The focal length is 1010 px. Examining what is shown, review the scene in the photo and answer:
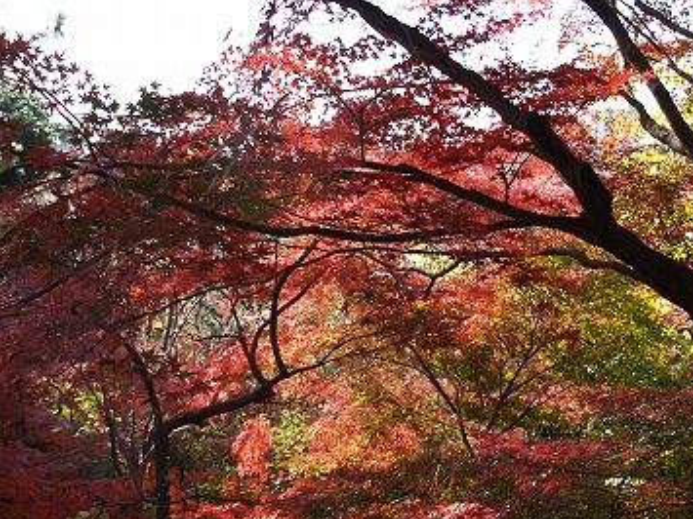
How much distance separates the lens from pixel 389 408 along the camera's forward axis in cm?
809

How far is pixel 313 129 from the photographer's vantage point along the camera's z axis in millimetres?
4826

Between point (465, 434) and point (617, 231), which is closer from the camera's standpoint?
point (617, 231)

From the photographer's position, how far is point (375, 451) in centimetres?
797

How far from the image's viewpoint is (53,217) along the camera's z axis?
4549 millimetres

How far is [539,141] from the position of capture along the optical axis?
441 centimetres

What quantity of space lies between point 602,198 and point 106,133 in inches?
86.8

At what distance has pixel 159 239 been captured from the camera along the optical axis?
4578 mm

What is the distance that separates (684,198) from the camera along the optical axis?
8023 mm

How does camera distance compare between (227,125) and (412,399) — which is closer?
(227,125)

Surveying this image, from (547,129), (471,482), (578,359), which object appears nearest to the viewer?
(547,129)

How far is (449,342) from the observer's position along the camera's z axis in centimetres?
691

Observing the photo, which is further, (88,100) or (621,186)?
(621,186)

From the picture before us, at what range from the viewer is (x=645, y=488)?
6.44m

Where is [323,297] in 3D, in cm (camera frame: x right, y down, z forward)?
(-16, 26, 704)

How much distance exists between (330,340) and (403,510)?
4.59 ft

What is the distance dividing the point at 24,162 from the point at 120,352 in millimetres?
2453

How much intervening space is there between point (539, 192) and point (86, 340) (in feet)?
10.8

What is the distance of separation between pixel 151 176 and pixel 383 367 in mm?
4018

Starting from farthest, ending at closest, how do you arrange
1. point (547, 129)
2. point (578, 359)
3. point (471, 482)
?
1. point (578, 359)
2. point (471, 482)
3. point (547, 129)

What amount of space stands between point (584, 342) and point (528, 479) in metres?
2.01

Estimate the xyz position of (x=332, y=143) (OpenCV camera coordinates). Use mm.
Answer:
(-63, -554, 4818)

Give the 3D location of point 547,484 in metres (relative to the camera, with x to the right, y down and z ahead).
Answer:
(1.21, 1.35, 6.02)
